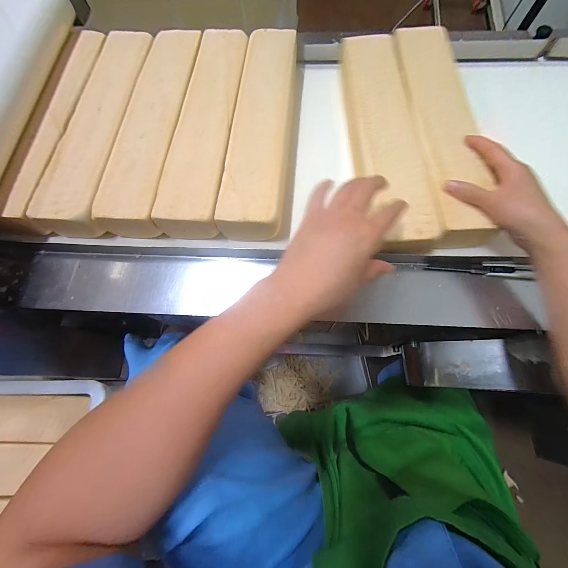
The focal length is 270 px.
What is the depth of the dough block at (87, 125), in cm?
40.6
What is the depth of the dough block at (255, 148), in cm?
39.3
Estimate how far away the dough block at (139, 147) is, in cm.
39.9
